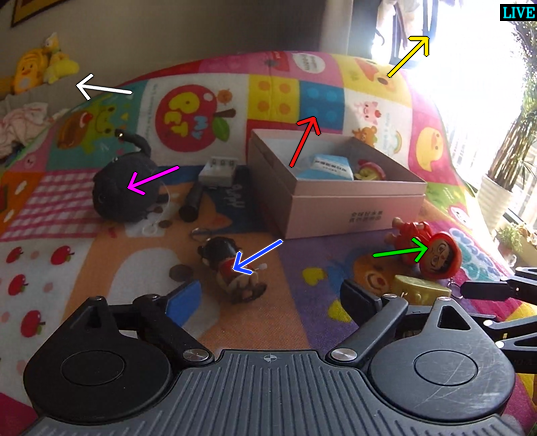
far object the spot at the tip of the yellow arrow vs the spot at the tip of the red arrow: spot at the tip of the yellow arrow
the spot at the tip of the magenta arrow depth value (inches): 9
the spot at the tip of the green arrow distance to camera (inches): 9
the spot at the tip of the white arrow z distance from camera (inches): 30
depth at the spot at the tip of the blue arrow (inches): 7
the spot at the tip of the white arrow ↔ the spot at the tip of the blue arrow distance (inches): 47
